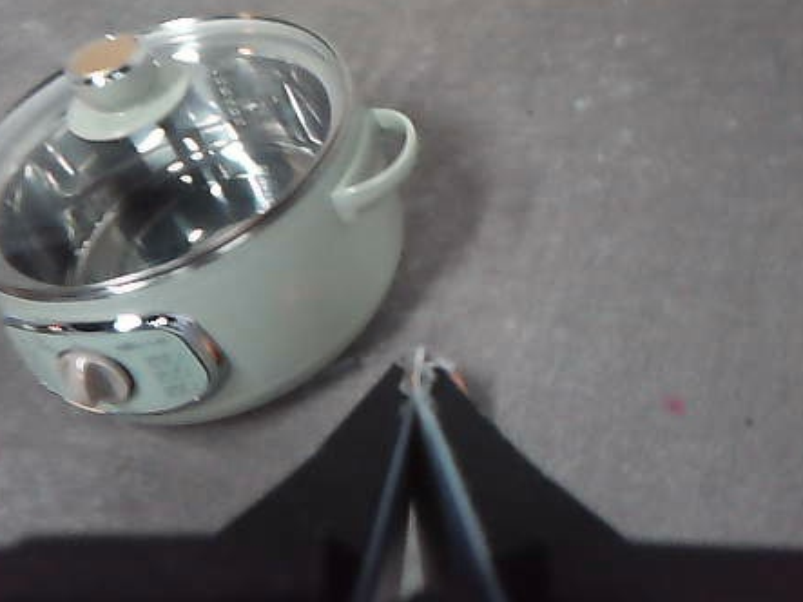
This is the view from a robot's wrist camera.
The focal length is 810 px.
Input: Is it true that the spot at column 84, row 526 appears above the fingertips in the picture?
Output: No
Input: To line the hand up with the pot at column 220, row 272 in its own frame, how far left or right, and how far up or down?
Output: 0.098 meters left, 0.092 meters down
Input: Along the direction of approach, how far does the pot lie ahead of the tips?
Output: Approximately 0.253 meters
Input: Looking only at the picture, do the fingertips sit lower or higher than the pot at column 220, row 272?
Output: Lower
